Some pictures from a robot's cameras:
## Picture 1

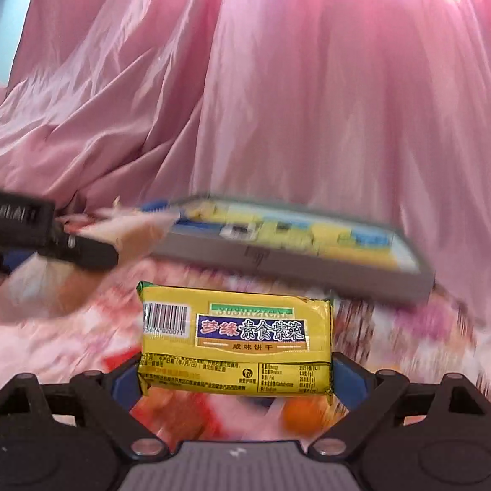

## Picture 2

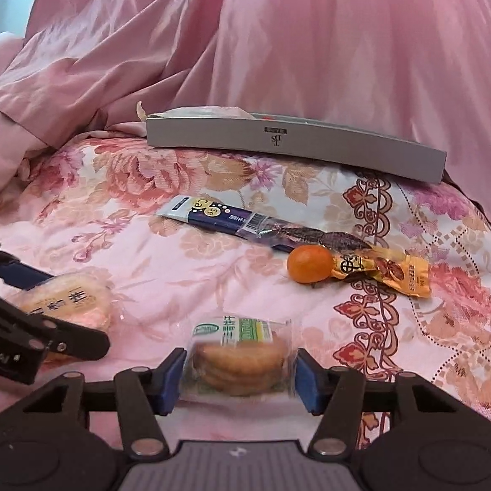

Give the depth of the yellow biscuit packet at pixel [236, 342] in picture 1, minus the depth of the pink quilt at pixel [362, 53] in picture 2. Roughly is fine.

-28 centimeters

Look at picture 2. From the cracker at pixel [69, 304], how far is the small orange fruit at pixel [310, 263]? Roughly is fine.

approx. 17 centimeters

